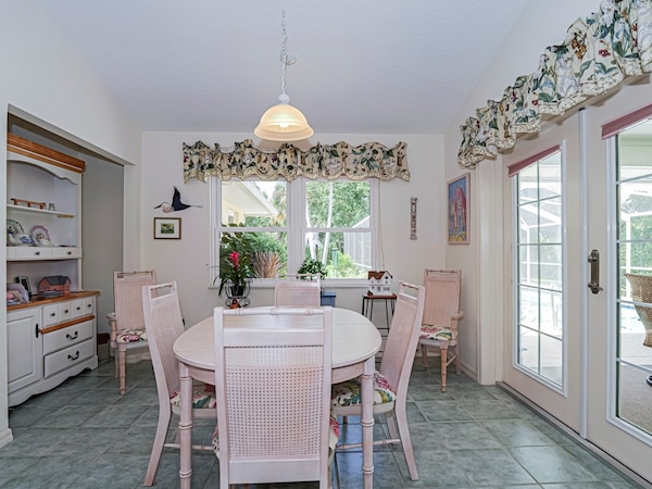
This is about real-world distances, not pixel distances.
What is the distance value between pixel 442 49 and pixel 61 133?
306cm

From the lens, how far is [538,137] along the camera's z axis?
279 centimetres

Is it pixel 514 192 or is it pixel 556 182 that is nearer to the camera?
pixel 556 182

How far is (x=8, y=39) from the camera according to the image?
2.39 meters

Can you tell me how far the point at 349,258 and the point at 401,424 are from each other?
2618mm

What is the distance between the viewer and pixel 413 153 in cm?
439

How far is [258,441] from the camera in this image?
4.58 feet

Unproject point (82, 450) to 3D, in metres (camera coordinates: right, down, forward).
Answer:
(-1.44, 1.22, 2.29)

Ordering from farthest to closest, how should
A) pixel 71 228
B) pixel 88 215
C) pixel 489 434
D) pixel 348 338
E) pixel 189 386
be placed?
pixel 88 215 > pixel 71 228 > pixel 489 434 > pixel 348 338 > pixel 189 386

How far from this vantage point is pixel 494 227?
3.39m

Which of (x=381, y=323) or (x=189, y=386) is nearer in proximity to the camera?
(x=189, y=386)

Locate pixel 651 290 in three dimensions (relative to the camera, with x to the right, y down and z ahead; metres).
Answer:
(1.61, 0.23, 1.89)

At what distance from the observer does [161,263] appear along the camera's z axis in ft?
14.0

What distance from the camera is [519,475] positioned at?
1.99 meters

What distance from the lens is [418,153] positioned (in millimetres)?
4392

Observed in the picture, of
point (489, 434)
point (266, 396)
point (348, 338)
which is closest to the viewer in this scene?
point (266, 396)

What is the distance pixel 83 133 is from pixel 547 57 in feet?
11.1

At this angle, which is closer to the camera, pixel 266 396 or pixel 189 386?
pixel 266 396

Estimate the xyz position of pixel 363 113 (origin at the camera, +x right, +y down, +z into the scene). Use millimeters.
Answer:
(385, -1339, 3951)

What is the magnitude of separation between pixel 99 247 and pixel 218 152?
6.07 ft

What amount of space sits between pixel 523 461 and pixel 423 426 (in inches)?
25.0

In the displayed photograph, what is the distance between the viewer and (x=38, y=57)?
8.74ft

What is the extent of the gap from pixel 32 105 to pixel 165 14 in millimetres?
1112
